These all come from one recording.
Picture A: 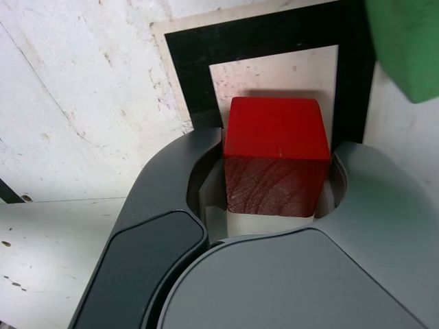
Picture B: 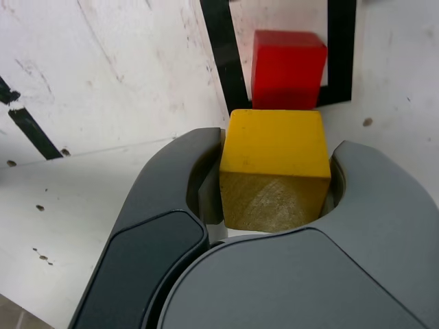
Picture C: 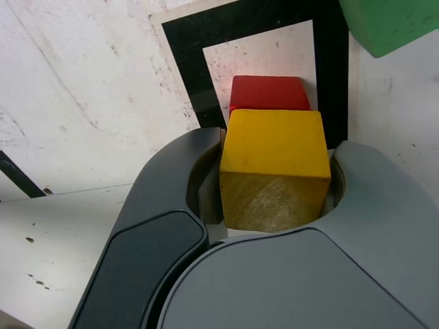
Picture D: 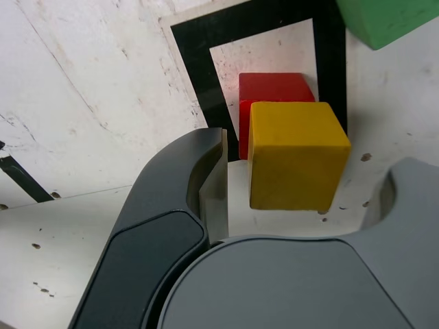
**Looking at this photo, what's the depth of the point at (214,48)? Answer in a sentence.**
From the viewpoint of this photo, the point at (214,48) is 16 centimetres away.

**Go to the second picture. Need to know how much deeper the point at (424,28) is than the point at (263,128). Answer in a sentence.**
Seen from the camera, the point at (424,28) lies further off than the point at (263,128) by about 7 centimetres.

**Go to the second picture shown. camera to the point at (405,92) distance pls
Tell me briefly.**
The scene depth at the point at (405,92) is 20 centimetres.

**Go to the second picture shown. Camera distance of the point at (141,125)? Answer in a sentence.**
Measured from the camera, the point at (141,125) is 23 centimetres away.

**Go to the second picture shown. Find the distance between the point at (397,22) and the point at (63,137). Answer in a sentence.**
The direct distance between the point at (397,22) and the point at (63,137) works out to 28 centimetres.

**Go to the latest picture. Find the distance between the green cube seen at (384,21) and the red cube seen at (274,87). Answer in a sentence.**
The distance from the green cube seen at (384,21) to the red cube seen at (274,87) is 6 centimetres.

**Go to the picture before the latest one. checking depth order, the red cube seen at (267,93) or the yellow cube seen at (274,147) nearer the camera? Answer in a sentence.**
Depth-wise, of the red cube seen at (267,93) and the yellow cube seen at (274,147), the nearer is the yellow cube.

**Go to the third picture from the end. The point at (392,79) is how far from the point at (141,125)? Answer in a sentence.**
The direct distance between the point at (141,125) and the point at (392,79) works out to 20 centimetres.

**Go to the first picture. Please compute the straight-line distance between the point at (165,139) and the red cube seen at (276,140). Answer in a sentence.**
The point at (165,139) and the red cube seen at (276,140) are 9 centimetres apart.

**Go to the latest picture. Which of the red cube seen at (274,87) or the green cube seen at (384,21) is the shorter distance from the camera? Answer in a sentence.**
Comparing how far the red cube seen at (274,87) and the green cube seen at (384,21) are from the camera, the nearer is the green cube.

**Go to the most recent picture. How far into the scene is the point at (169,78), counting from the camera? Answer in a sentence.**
In camera coordinates, the point at (169,78) has a depth of 17 centimetres.

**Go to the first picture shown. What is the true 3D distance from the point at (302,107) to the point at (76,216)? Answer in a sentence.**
The estimated distance from the point at (76,216) to the point at (302,107) is 22 centimetres.

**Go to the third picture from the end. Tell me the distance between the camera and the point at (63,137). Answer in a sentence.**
In camera coordinates, the point at (63,137) has a depth of 25 centimetres.

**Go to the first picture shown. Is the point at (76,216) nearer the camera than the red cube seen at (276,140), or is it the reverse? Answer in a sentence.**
Between the point at (76,216) and the red cube seen at (276,140), the one more in the foreground is the red cube seen at (276,140).

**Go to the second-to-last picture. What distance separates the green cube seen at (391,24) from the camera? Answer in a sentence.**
The camera sees the green cube seen at (391,24) at a depth of 10 centimetres.

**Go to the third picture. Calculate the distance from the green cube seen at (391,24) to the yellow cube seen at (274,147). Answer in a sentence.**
The green cube seen at (391,24) and the yellow cube seen at (274,147) sit about 7 centimetres from each other.

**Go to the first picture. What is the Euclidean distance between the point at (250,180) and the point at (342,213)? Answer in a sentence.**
The point at (250,180) and the point at (342,213) are 4 centimetres apart.

